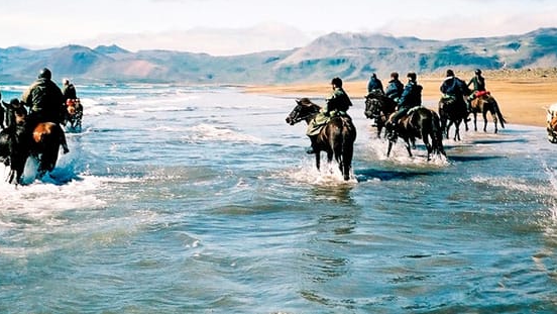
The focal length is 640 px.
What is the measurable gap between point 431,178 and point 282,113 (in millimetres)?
31185

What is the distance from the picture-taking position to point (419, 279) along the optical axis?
7.59m

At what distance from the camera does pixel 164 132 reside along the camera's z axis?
96.5ft

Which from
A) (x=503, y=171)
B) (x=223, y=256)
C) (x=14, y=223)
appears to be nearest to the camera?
(x=223, y=256)

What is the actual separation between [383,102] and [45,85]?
10.5m

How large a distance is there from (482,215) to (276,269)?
186 inches

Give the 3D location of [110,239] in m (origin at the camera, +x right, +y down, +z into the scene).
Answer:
(-2.48, 1.22, 9.48)

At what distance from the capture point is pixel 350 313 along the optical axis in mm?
6476

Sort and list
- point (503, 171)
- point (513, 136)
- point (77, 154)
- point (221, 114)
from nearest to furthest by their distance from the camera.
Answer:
point (503, 171)
point (77, 154)
point (513, 136)
point (221, 114)

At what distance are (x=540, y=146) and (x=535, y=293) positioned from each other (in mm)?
16068

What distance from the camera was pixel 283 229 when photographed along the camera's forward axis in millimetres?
10305

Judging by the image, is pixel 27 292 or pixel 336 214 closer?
pixel 27 292

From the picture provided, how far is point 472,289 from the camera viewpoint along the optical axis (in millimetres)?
7210

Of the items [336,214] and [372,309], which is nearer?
[372,309]

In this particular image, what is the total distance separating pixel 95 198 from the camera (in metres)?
12.9

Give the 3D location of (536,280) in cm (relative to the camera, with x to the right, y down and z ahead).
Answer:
(299, 142, 751)

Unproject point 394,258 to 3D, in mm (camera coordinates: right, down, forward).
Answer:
(1520, 1336, 8491)

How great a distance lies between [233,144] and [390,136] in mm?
6479

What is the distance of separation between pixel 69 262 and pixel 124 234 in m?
1.56

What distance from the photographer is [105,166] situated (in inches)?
701

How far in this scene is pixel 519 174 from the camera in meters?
15.8

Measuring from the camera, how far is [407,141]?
19270mm

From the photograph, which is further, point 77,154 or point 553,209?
point 77,154
